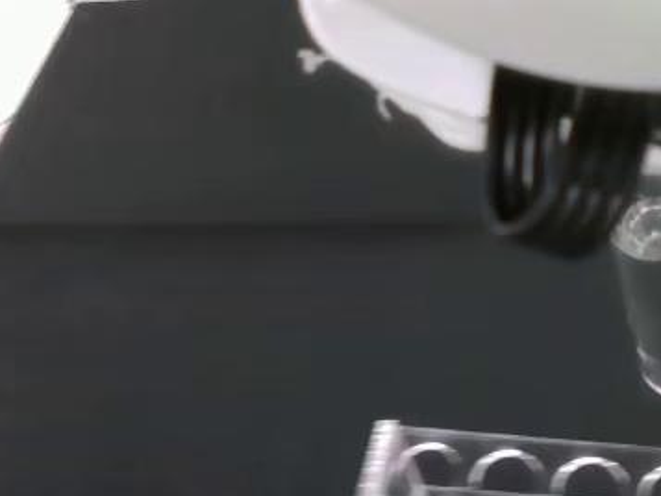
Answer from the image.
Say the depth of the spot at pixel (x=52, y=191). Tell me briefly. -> The camera is 56 centimeters from the spot at pixel (x=52, y=191).
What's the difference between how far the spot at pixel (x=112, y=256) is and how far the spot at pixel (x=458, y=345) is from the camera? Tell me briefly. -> The gap is 8 centimeters.
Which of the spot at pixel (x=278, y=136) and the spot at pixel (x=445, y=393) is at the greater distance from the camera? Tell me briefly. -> That's the spot at pixel (x=278, y=136).
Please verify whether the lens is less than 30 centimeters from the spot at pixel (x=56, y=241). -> nope
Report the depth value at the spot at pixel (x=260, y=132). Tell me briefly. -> The depth is 55 centimeters.
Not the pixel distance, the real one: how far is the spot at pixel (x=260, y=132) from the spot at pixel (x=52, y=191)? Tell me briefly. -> That's roughly 10 centimeters.
